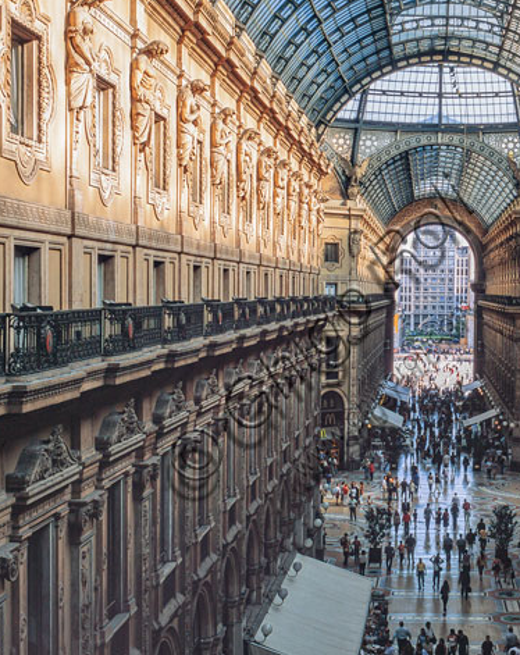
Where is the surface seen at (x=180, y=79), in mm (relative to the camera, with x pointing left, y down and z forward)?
(1656, -5154, 21219)

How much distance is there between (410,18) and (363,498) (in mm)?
24868

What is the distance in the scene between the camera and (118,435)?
51.1 ft

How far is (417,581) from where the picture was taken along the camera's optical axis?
38018mm

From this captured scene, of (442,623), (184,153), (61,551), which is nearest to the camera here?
(61,551)

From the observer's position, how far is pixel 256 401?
29711 millimetres

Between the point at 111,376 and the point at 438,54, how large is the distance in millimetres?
46738

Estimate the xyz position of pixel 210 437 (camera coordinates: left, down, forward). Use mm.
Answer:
(1110, 2490, 23091)

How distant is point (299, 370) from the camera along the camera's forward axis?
1568 inches

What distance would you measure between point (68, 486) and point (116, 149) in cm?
613

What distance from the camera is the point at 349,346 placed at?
203ft

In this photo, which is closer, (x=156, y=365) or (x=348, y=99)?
(x=156, y=365)

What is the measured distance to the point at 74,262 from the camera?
584 inches

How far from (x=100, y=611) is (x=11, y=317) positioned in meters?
5.97

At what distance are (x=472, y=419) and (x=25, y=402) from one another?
6510 cm

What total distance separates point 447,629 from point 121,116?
22.1 metres

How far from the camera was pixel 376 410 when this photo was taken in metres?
69.2

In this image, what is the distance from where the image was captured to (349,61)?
5111cm

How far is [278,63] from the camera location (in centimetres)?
3918

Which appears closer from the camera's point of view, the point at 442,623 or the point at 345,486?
the point at 442,623

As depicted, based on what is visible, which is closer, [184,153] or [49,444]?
[49,444]

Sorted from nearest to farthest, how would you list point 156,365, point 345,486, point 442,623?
point 156,365 → point 442,623 → point 345,486

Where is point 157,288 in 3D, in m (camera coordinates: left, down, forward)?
(2.03, -0.78, 20.40)
